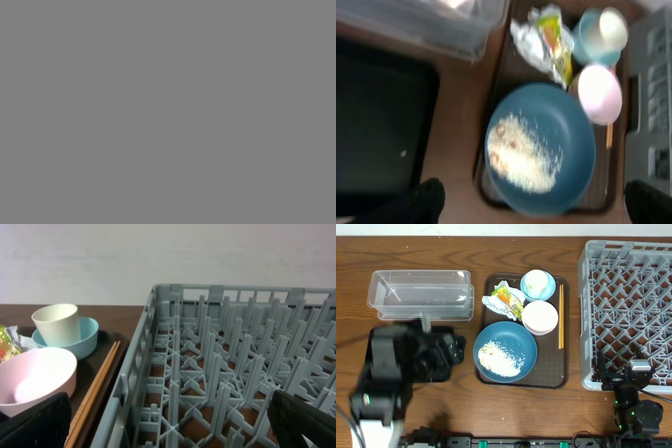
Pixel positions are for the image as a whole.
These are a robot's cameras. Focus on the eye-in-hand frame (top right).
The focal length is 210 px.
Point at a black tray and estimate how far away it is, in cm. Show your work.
Location: (371, 122)
Endpoints: (383, 51), (383, 201)
Size in the image = 201 - 51 = 150 px
True size ≈ 19.3 cm
Depth = focal length * true size / size in the image = 210 * 19.3 / 150 = 27.0 cm
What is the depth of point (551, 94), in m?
0.37
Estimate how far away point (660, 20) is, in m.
0.49
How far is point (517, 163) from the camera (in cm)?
34.0
